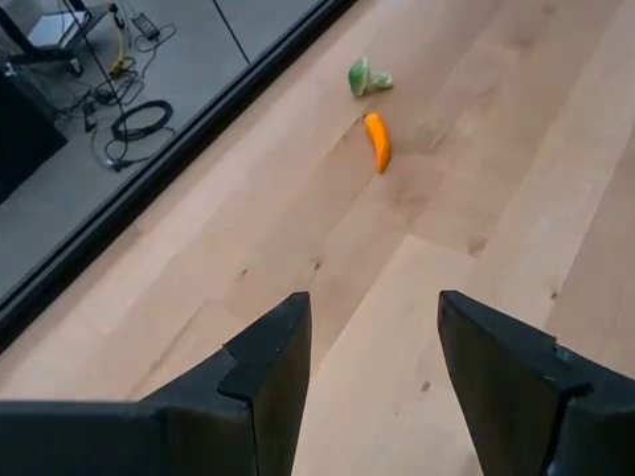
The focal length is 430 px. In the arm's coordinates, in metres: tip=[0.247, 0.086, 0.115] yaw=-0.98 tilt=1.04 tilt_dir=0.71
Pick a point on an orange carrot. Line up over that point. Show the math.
Orange carrot: at (375, 124)
Going straight down, the gripper lands at: (406, 441)
Offset right in the image ≈ 0.001 m
Offset up in the image ≈ 0.219 m
Image right, in the arm's axes = (cos(yaw), sin(yaw)) = (cos(-0.98), sin(-0.98)) = (0.557, -0.830)
Image up, in the arm's axes = (-sin(yaw), cos(yaw)) = (0.830, 0.557)
Move = offset right × image right + offset up × image up = 0.001 × (0.557, -0.830) + 0.219 × (0.830, 0.557) = (0.182, 0.121) m
Target = tip + move = (0.247, 0.086) + (0.182, 0.121) = (0.429, 0.207) m
Distance to move = √(0.182² + 0.121²) = 0.219 m
Already lined up (within 0.02 m)? 0.219 ≥ 0.02, so no
